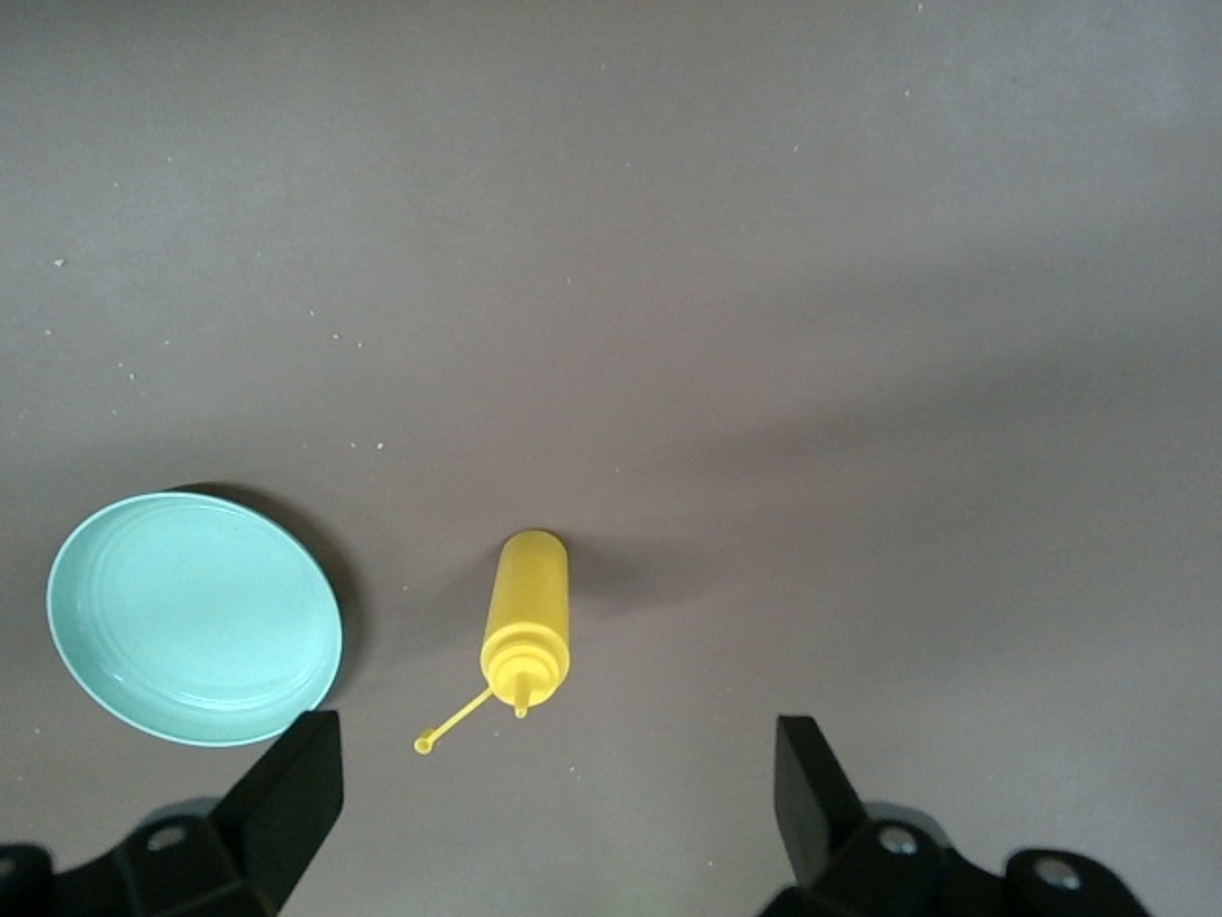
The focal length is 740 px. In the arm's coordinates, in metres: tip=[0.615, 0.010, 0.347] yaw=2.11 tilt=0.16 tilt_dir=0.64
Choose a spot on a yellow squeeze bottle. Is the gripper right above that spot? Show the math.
Yellow squeeze bottle: pixel (524, 658)
Where the gripper would land: (586, 412)
Offset right in the image ≈ -0.032 m
Offset up in the image ≈ -0.098 m
Image right, in the arm's axes = (cos(yaw), sin(yaw)) = (cos(2.11), sin(2.11)) = (-0.513, 0.858)
Image up, in the arm's axes = (-sin(yaw), cos(yaw)) = (-0.858, -0.513)
Move = offset right · image right + offset up · image up = -0.032 · (-0.513, 0.858) + (-0.098) · (-0.858, -0.513) = (0.101, 0.023) m
Target = tip + move = (0.615, 0.010) + (0.101, 0.023) = (0.716, 0.033) m
Distance to move = √(0.101² + 0.023²) = 0.104 m
Lined up (within 0.02 m)? 0.104 ≥ 0.02, so no
